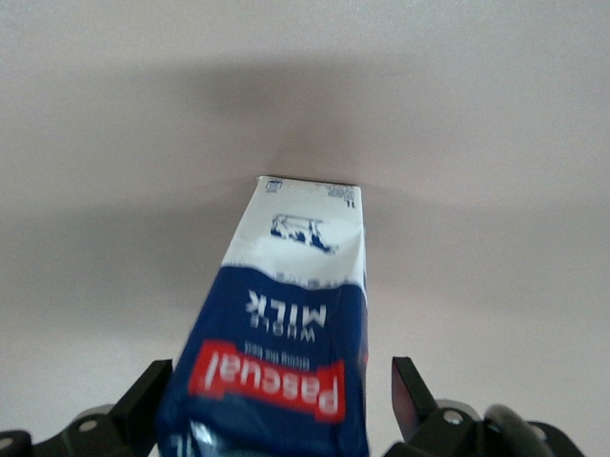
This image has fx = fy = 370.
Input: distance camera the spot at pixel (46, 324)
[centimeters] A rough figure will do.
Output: roughly 36 cm
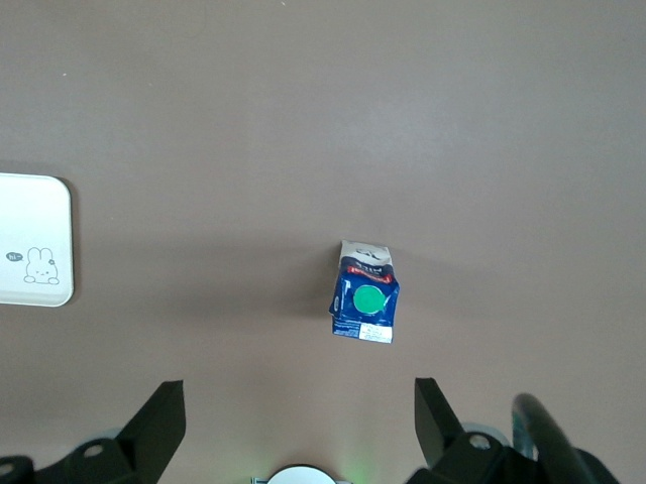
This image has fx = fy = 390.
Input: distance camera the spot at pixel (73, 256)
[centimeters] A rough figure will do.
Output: roughly 65 cm
